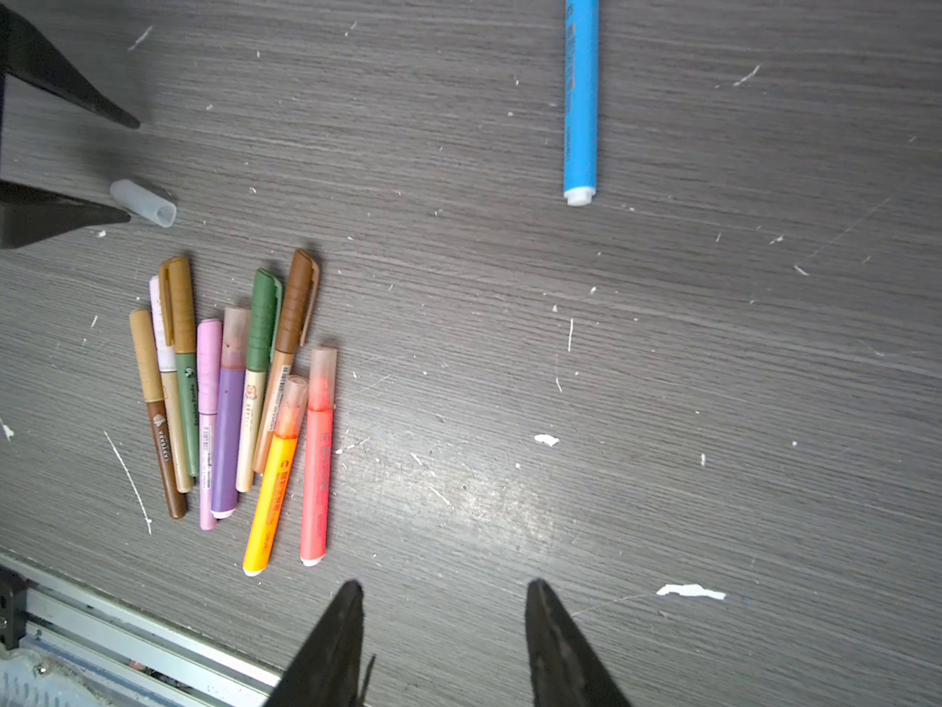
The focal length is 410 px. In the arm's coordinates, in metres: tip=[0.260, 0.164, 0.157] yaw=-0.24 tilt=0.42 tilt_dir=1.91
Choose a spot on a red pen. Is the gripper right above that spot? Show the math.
Red pen: pixel (321, 383)
Going straight down, the gripper lands at: (518, 431)
Error right in the image ≈ -0.118 m
Error up in the image ≈ 0.024 m
Image right, in the arm's axes = (cos(yaw), sin(yaw)) = (cos(-0.24), sin(-0.24)) = (0.971, -0.238)
Image up, in the arm's axes = (-sin(yaw), cos(yaw)) = (0.238, 0.971)
Move = error right × image right + error up × image up = -0.118 × (0.971, -0.238) + 0.024 × (0.238, 0.971) = (-0.109, 0.051) m
New position = tip + move = (0.260, 0.164) + (-0.109, 0.051) = (0.151, 0.215) m
Length of the move = √((-0.109)² + 0.051²) = 0.120 m
Lined up (within 0.02 m)? 0.120 ≥ 0.02, so no
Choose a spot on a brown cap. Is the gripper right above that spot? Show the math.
Brown cap: pixel (139, 320)
Going straight down, the gripper lands at: (518, 431)
Error right in the image ≈ -0.252 m
Error up in the image ≈ 0.058 m
Image right, in the arm's axes = (cos(yaw), sin(yaw)) = (cos(-0.24), sin(-0.24)) = (0.971, -0.238)
Image up, in the arm's axes = (-sin(yaw), cos(yaw)) = (0.238, 0.971)
Move = error right × image right + error up × image up = -0.252 × (0.971, -0.238) + 0.058 × (0.238, 0.971) = (-0.231, 0.116) m
New position = tip + move = (0.260, 0.164) + (-0.231, 0.116) = (0.029, 0.280) m
Length of the move = √((-0.231)² + 0.116²) = 0.258 m
Lined up (within 0.02 m)? 0.258 ≥ 0.02, so no
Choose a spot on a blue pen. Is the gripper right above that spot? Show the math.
Blue pen: pixel (580, 147)
Going straight down, the gripper lands at: (518, 431)
Error right in the image ≈ 0.028 m
Error up in the image ≈ 0.139 m
Image right, in the arm's axes = (cos(yaw), sin(yaw)) = (cos(-0.24), sin(-0.24)) = (0.971, -0.238)
Image up, in the arm's axes = (-sin(yaw), cos(yaw)) = (0.238, 0.971)
Move = error right × image right + error up × image up = 0.028 × (0.971, -0.238) + 0.139 × (0.238, 0.971) = (0.060, 0.128) m
New position = tip + move = (0.260, 0.164) + (0.060, 0.128) = (0.320, 0.292) m
Length of the move = √(0.060² + 0.128²) = 0.141 m
Lined up (within 0.02 m)? 0.141 ≥ 0.02, so no
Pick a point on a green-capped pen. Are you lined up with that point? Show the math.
Green-capped pen: pixel (269, 289)
Going straight down, the gripper lands at: (518, 431)
Error right in the image ≈ -0.152 m
Error up in the image ≈ 0.076 m
Image right, in the arm's axes = (cos(yaw), sin(yaw)) = (cos(-0.24), sin(-0.24)) = (0.971, -0.238)
Image up, in the arm's axes = (-sin(yaw), cos(yaw)) = (0.238, 0.971)
Move = error right × image right + error up × image up = -0.152 × (0.971, -0.238) + 0.076 × (0.238, 0.971) = (-0.130, 0.110) m
New position = tip + move = (0.260, 0.164) + (-0.130, 0.110) = (0.130, 0.274) m
Length of the move = √((-0.130)² + 0.110²) = 0.170 m
Lined up (within 0.02 m)? 0.170 ≥ 0.02, so no
